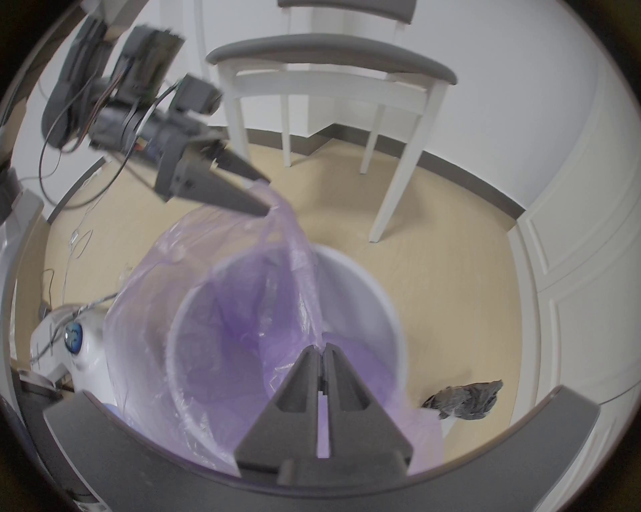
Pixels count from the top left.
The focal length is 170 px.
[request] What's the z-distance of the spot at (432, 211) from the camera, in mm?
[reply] 605 mm
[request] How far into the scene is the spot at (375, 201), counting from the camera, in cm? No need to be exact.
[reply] 60 cm
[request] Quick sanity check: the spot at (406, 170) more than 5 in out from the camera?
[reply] yes
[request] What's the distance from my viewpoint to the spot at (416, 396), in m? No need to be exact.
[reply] 0.29 m
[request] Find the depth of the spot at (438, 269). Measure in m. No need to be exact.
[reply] 0.47 m
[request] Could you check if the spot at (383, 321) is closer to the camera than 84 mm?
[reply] no
